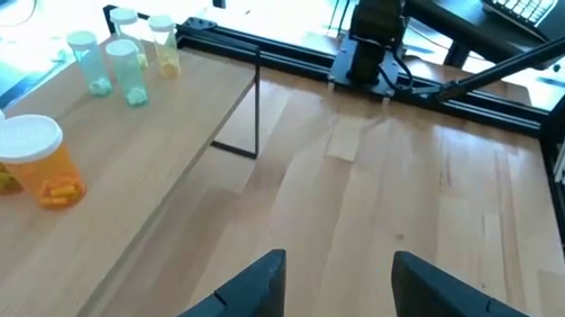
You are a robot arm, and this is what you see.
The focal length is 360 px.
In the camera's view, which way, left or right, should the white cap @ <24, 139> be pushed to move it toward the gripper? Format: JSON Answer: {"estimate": "right"}
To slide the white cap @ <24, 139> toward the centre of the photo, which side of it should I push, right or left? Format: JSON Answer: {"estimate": "left"}
